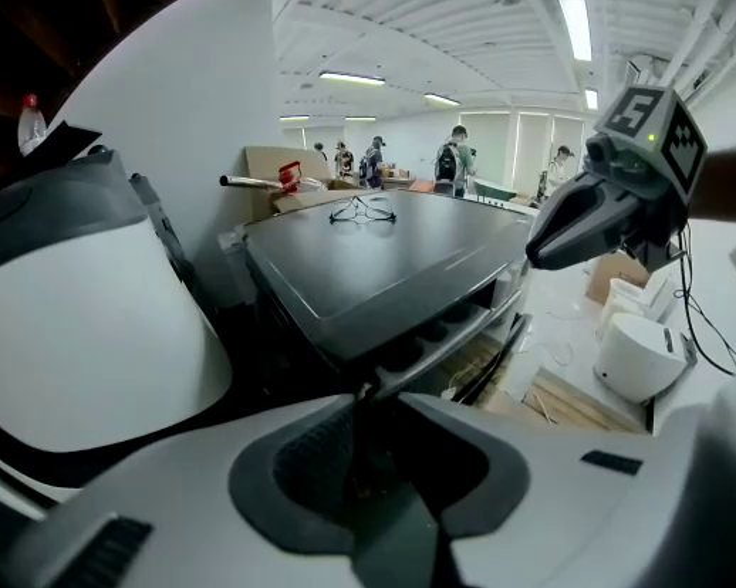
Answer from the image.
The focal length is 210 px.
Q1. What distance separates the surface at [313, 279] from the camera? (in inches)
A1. 9.7

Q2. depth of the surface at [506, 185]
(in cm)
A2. 452.6

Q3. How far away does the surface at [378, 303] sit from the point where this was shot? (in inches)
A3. 7.9

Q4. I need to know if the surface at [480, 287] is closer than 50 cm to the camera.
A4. Yes.

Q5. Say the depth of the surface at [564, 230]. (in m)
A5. 0.140

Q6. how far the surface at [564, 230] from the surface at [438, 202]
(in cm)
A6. 46.7

